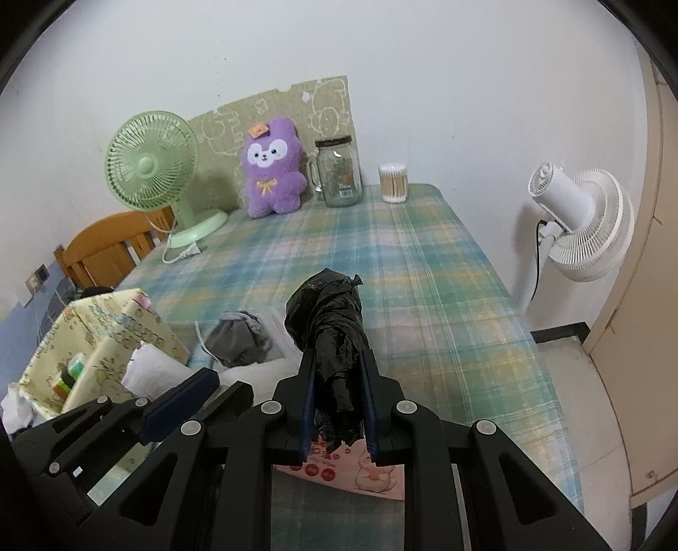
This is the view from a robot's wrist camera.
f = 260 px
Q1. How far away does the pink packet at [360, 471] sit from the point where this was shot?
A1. around 13.5 cm

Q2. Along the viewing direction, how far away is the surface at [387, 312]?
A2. around 26.1 cm

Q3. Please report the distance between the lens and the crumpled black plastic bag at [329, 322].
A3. around 11.7 cm

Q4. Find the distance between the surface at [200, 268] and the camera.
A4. around 41.3 cm

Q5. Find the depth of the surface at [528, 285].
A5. around 57.4 cm

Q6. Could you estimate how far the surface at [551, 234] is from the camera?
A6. around 43.5 cm

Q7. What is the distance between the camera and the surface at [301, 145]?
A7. around 50.2 cm

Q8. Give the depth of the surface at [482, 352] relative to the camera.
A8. around 20.0 cm

